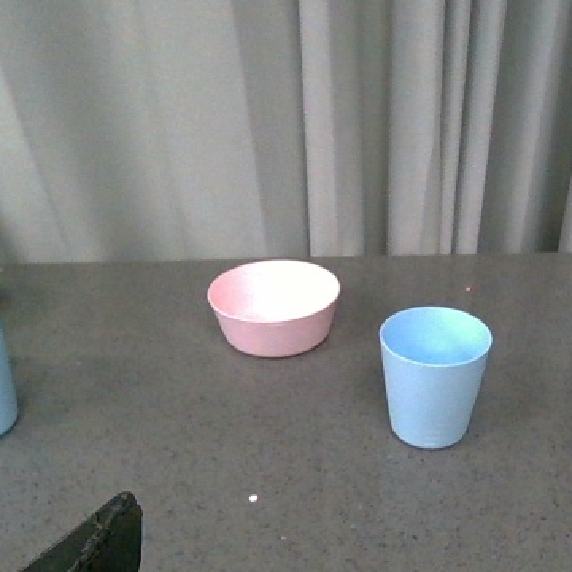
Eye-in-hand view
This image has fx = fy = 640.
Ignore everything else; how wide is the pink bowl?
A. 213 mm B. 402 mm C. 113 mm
C.
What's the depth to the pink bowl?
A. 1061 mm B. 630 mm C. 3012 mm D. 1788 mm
B.
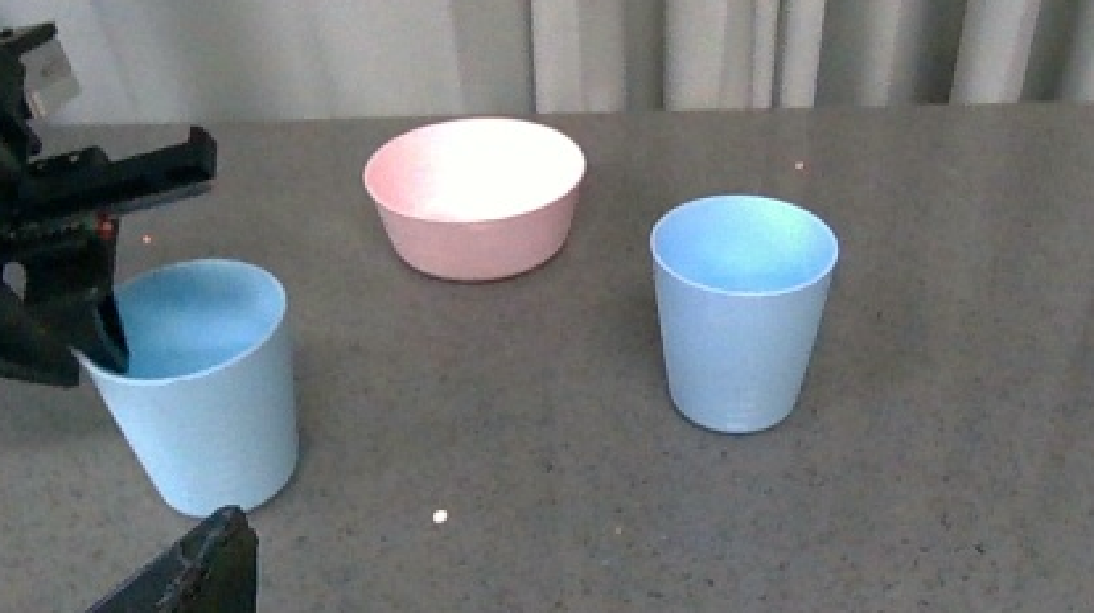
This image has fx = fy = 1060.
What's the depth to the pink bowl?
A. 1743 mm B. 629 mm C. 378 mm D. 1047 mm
B.
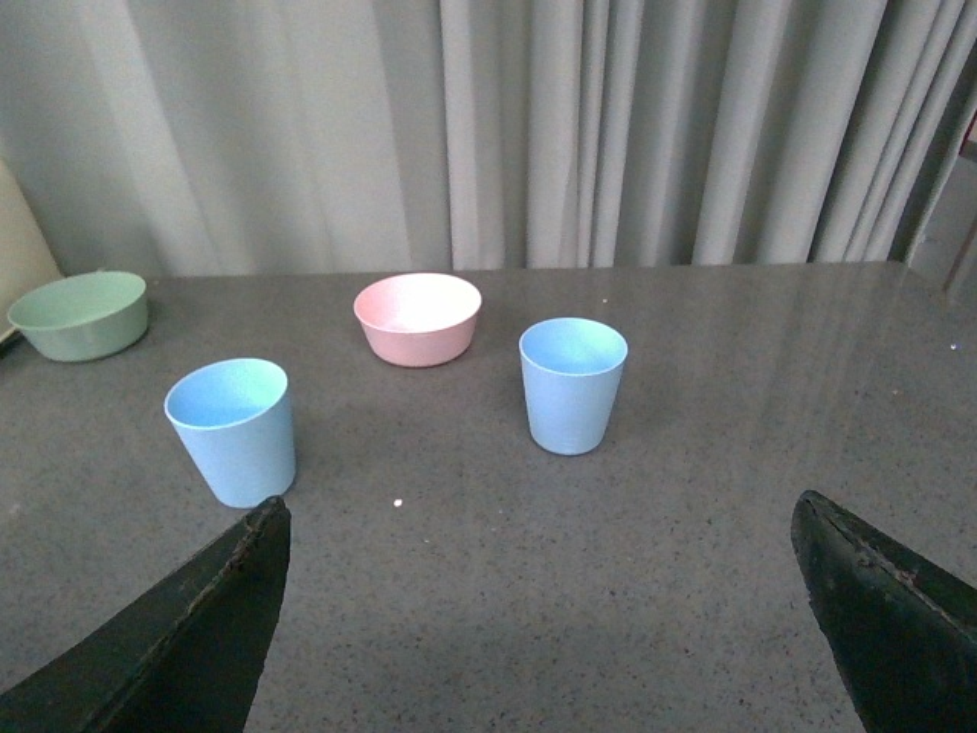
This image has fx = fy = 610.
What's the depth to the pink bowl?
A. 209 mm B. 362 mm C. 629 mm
C.
